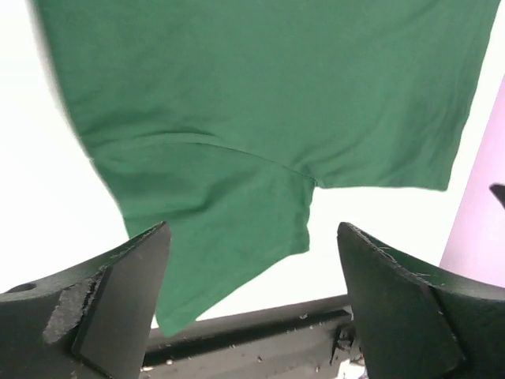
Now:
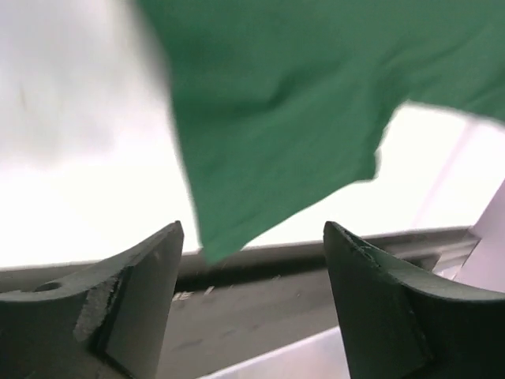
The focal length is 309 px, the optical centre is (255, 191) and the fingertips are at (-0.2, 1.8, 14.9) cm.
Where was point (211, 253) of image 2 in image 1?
[167, 329]
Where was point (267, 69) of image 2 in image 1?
[197, 185]
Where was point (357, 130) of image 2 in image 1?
[282, 215]
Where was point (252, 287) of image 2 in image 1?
[211, 357]
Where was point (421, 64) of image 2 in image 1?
[326, 160]
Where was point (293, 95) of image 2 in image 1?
[220, 199]
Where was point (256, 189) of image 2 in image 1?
[200, 272]
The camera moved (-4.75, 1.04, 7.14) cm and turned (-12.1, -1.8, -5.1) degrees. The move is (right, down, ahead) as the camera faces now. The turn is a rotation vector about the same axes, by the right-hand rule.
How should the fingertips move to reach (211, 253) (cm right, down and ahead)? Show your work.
Same point in image 1: (167, 329)
Lens distortion: small
Without the rotation = (167, 329) rotated by (12.1, 1.8, 5.1) degrees = (174, 249)
Disparity in x = 174 - 211 = -37 px
Pixels from centre = 174 - 255 = -81 px
Depth = (focal length * move right - pixels from centre * move ahead) / disparity = (309 * (-4.75) - (-81) * 7.14) / (-37) = (-1467.75 - (-578.34)) / (-37) = -889.41 / (-37) = 24.0 cm
Right of the camera = (x - centre x) * depth / focal length = (211 - 255) * 24.0 / 309 = -3.4 cm
Down from the camera = (y - centre y) * depth / focal length = (253 - 191) * 24.0 / 309 = 4.8 cm
From the fingertips = (right, down, depth) - fingertips = (-3.4, 4.8, 24.0) - (-0.2, 1.8, 14.9) = (-3.2, 3.0, 9.1) cm
Between the fingers? no
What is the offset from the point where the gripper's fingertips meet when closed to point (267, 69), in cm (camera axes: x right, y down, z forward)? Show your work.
Same point in image 1: (197, 185)
Lens distortion: small
Without the rotation = (197, 185) rotated by (12.1, 1.8, 5.1) degrees = (209, 114)
Disparity in x = 209 - 267 = -58 px
Pixels from centre = 209 - 255 = -46 px
Depth = (focal length * move right - pixels from centre * move ahead) / disparity = (309 * (-4.75) - (-46) * 7.14) / (-58) = (-1467.75 - (-328.44)) / (-58) = -1139.31 / (-58) = 19.6 cm
Right of the camera = (x - centre x) * depth / focal length = (267 - 255) * 19.6 / 309 = 0.8 cm
Down from the camera = (y - centre y) * depth / focal length = (69 - 191) * 19.6 / 309 = -7.7 cm
From the fingertips = (right, down, depth) - fingertips = (0.8, -7.7, 19.6) - (-0.2, 1.8, 14.9) = (1.0, -9.5, 4.7) cm
Between the fingers? no
